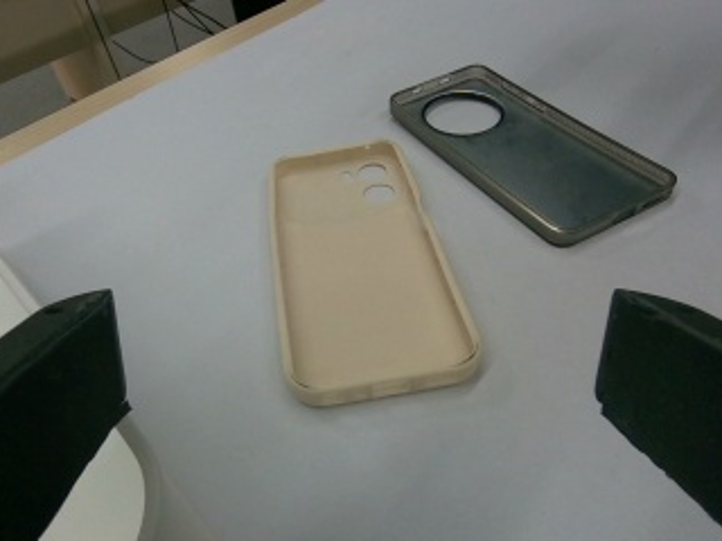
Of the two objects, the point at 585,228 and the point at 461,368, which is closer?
the point at 461,368

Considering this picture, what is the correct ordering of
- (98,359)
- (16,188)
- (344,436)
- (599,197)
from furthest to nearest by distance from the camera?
(16,188) > (599,197) > (344,436) > (98,359)

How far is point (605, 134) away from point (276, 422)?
265 mm

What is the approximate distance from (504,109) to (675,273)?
157 mm

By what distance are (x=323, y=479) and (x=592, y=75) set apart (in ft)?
1.113

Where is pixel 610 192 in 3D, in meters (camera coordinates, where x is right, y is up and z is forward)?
(0.133, 0.042, 0.274)

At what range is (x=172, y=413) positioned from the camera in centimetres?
19.8

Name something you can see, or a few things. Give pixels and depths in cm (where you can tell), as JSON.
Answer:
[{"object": "dark see-through case", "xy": [531, 154]}, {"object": "beige case", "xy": [366, 271], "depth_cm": 24.7}]

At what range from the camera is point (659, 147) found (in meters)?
0.302

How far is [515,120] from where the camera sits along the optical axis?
0.328 m

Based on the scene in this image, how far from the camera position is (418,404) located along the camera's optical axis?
19.6 cm

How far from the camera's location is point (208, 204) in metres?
0.296

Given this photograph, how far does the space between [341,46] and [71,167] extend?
253mm

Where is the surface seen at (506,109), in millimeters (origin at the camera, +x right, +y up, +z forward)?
(97, 108, 337)

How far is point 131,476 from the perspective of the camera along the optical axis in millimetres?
178

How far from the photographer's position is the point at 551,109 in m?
0.328

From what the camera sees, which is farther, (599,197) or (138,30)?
(138,30)

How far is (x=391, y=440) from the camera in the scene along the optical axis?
0.186 m
